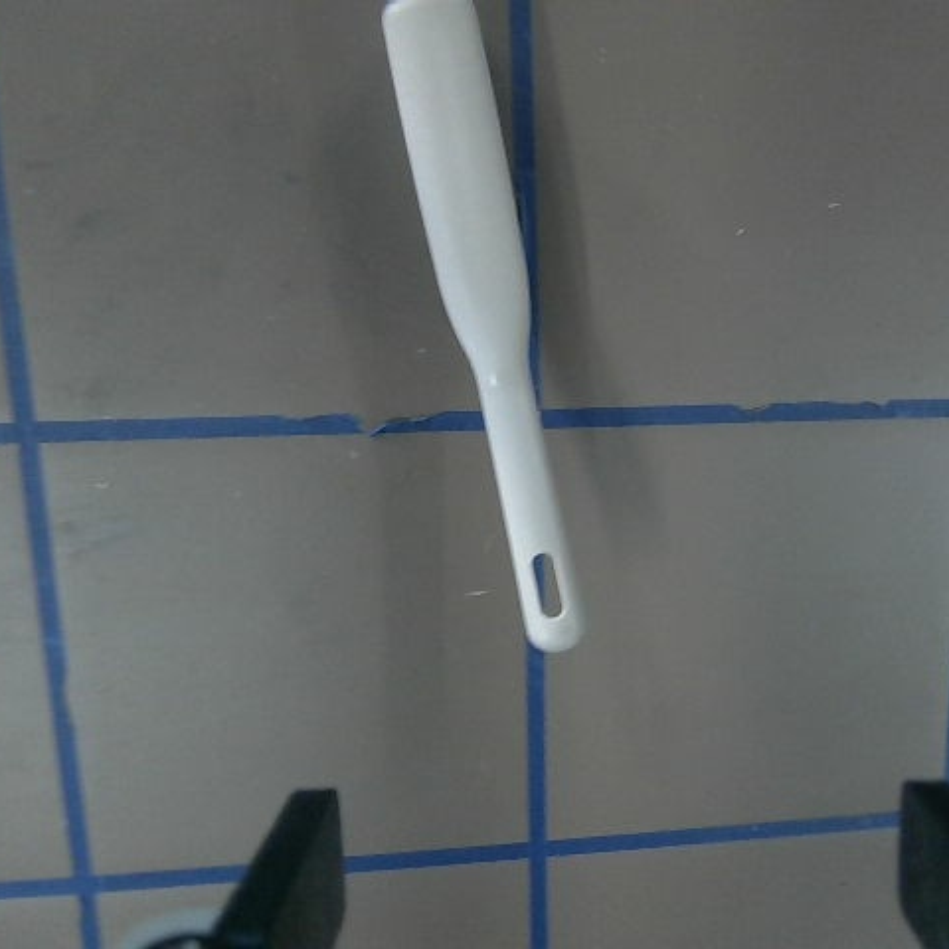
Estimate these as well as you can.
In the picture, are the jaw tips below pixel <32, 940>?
No

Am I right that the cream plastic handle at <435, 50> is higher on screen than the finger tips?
Yes

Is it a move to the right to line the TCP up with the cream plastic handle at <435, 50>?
No

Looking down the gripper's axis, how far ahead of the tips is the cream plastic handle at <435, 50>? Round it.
About 9 inches

